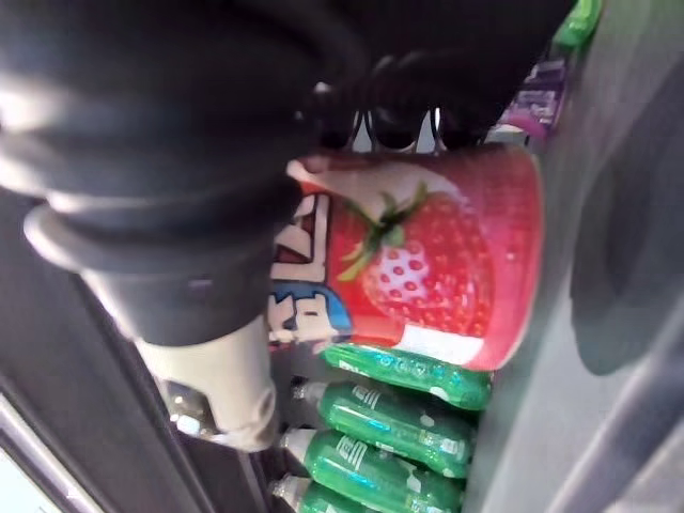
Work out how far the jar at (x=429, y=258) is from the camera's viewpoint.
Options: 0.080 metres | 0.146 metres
0.080 metres
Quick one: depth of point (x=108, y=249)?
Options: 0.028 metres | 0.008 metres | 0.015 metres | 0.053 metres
0.053 metres
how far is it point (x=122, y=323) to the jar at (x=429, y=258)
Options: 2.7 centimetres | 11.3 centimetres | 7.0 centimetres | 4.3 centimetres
7.0 centimetres
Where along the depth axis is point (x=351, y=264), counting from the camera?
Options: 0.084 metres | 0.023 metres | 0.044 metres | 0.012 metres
0.084 metres
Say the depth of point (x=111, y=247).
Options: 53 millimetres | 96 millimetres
53 millimetres
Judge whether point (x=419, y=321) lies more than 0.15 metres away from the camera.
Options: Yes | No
No
